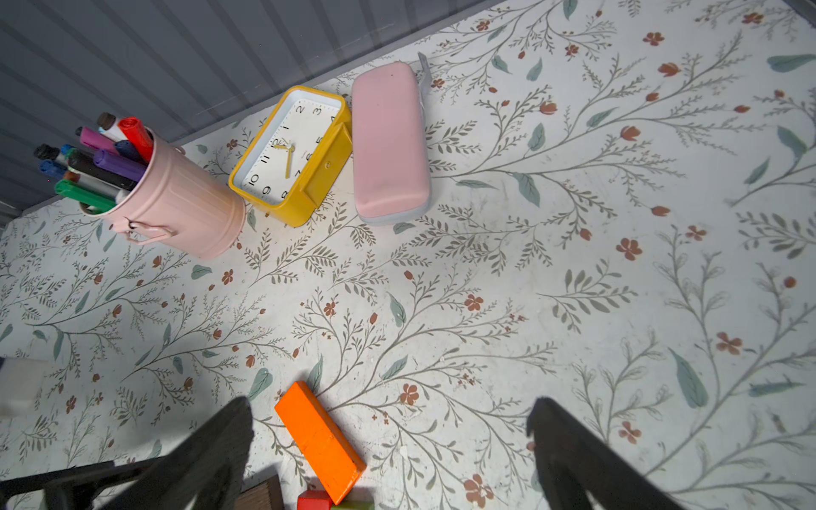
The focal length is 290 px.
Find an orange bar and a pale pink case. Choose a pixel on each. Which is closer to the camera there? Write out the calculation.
Orange bar: pixel (338, 466), depth ≈ 22.3 cm
Pale pink case: pixel (392, 174), depth ≈ 26.7 cm
Comparison: 22.3 < 26.7
Closer to the camera: orange bar
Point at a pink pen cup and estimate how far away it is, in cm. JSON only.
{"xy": [179, 208], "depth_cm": 28.8}
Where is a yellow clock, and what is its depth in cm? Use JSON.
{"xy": [284, 174], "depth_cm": 32.5}
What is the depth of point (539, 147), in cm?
28.3
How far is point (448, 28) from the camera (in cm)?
37.5
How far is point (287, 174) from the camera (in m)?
0.319
